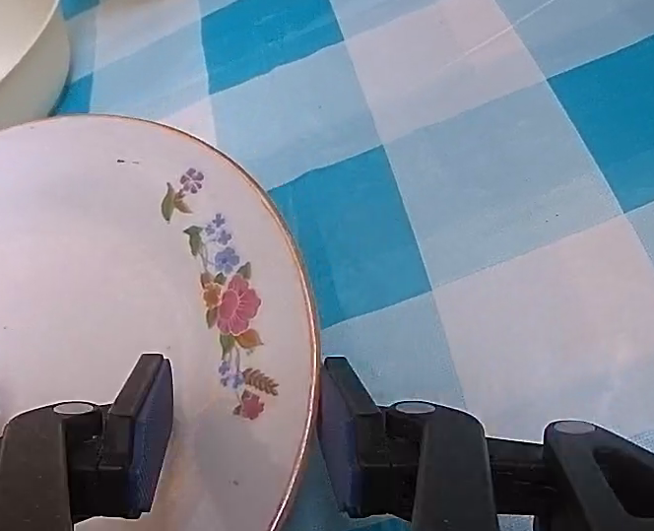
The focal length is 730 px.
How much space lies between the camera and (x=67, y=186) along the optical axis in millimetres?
188

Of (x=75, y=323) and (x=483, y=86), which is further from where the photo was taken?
(x=483, y=86)

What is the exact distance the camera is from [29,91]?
27.6 centimetres

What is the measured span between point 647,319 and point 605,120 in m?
0.065

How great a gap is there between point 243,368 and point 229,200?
4.0cm

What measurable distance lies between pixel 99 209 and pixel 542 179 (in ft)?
0.398

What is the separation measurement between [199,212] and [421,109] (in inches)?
3.68

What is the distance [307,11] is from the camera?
0.919ft

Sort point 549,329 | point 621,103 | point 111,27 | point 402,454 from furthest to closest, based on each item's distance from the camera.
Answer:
point 111,27
point 621,103
point 549,329
point 402,454

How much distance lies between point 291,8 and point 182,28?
0.175ft

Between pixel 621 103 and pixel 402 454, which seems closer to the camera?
pixel 402 454

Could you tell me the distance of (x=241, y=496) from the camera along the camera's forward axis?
133 mm

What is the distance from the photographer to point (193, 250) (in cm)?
16.9

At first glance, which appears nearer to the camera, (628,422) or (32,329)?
(628,422)

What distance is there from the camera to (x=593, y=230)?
187 millimetres

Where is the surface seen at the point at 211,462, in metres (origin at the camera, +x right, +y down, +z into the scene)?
(-0.022, 0.039, 0.142)

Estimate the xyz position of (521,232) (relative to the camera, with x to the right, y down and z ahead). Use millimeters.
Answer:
(53, -9, 195)

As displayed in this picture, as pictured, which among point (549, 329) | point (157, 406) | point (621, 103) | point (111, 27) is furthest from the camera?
point (111, 27)

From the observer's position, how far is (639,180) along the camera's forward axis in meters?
0.189

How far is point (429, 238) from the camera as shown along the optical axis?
0.205m

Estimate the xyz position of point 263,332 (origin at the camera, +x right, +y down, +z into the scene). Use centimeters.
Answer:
(-1.3, 1.4, 14.9)

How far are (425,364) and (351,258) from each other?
4.1cm

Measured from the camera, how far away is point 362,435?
0.102 metres
